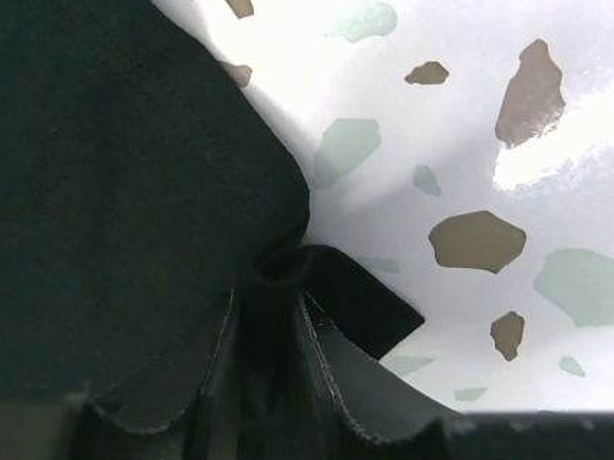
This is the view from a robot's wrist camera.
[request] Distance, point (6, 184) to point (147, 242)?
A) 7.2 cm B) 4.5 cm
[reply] B) 4.5 cm
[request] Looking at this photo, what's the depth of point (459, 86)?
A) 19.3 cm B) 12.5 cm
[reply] B) 12.5 cm
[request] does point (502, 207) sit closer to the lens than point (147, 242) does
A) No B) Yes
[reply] B) Yes
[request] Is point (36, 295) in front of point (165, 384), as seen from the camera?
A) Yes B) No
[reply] B) No
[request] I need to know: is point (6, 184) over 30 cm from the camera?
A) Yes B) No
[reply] B) No
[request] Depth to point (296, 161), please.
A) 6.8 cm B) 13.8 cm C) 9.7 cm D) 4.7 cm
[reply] B) 13.8 cm
